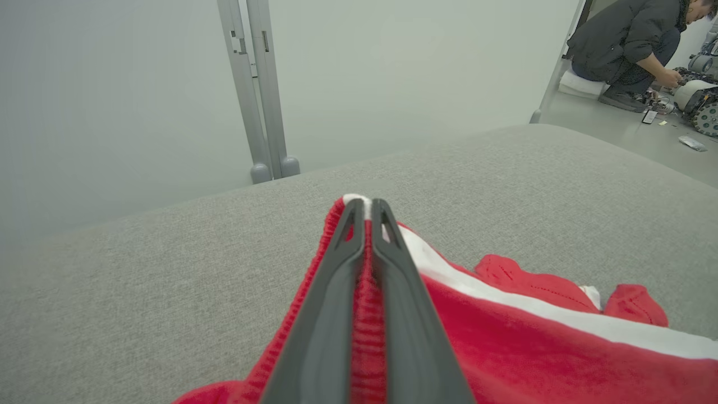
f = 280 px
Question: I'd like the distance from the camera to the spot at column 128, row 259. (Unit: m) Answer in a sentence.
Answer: The distance from the camera to the spot at column 128, row 259 is 0.223 m.

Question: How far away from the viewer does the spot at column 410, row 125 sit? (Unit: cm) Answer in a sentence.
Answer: The spot at column 410, row 125 appears at a camera distance of 75.5 cm.

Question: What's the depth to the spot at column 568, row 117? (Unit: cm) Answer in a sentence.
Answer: Looking through the camera, the spot at column 568, row 117 is about 173.4 cm away.

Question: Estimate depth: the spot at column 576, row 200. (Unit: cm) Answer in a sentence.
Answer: The range from the camera to the spot at column 576, row 200 is 30.7 cm.

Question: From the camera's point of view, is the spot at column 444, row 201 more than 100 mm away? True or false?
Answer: true

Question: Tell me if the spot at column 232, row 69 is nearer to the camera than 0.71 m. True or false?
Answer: true

